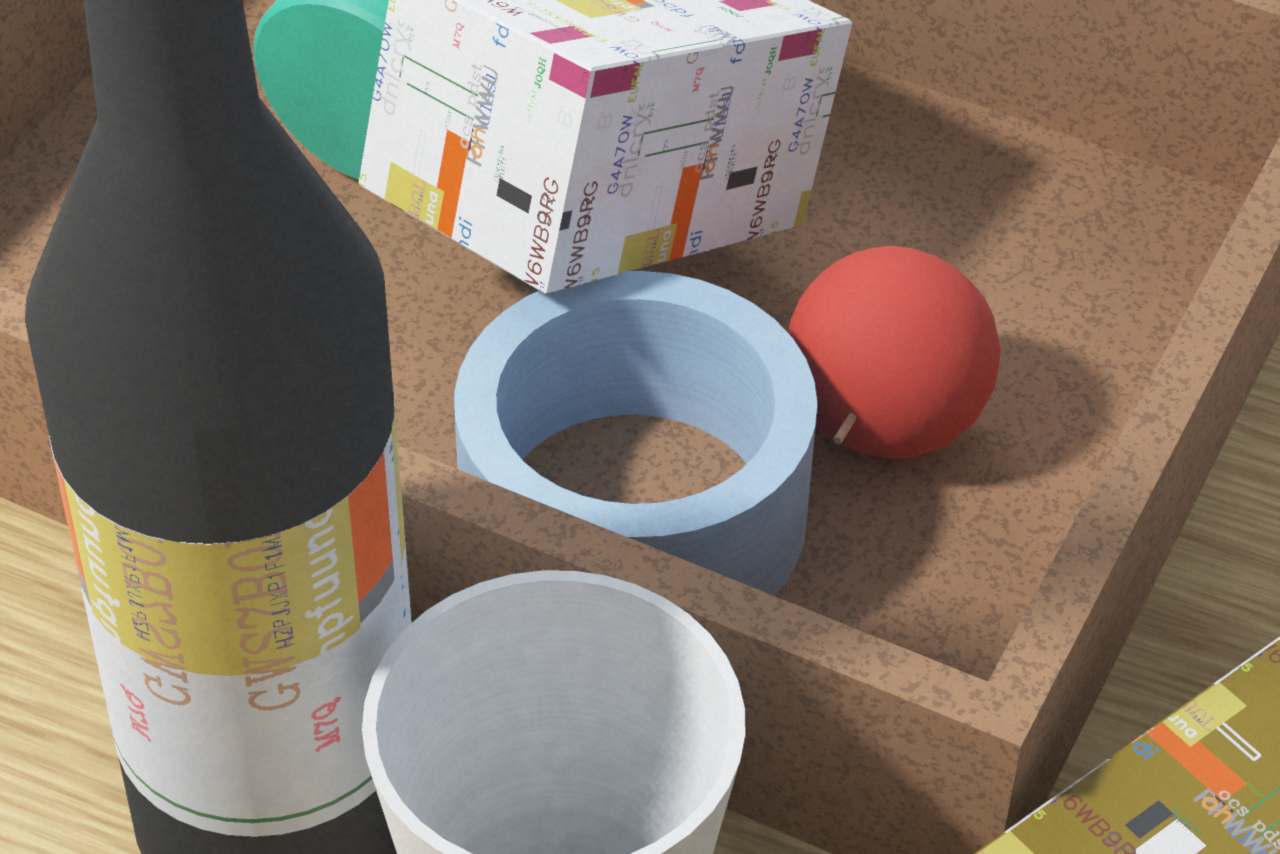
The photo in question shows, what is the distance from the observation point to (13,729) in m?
0.740

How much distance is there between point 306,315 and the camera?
1.850 feet

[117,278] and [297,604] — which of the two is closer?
[117,278]

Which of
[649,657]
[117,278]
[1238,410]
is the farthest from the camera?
[1238,410]

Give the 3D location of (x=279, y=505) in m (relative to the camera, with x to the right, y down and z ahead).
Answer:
(-0.076, 0.017, 0.586)

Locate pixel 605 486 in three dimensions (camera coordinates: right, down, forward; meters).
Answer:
(-0.010, 0.017, 0.797)

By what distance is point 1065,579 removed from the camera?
26.89 inches

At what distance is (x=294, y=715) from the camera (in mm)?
639

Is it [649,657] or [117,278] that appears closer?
[117,278]

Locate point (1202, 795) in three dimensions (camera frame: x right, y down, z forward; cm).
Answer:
(13.5, 8.8, 66.7)

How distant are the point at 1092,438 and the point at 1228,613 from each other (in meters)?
0.070

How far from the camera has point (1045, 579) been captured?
0.683 metres

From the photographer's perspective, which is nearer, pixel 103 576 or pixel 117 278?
pixel 117 278

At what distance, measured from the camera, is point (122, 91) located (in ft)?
1.734

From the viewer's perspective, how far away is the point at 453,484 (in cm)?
70.1

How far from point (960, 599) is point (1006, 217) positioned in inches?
6.17

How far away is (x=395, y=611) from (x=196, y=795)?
0.067 metres

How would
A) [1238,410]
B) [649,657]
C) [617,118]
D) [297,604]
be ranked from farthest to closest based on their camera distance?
1. [1238,410]
2. [617,118]
3. [649,657]
4. [297,604]

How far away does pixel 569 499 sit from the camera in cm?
73.0

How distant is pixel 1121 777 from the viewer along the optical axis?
26.37 inches

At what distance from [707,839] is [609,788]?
0.075 metres

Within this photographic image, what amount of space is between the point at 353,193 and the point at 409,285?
4.6 cm

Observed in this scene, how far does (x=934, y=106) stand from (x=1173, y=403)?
21.5 centimetres
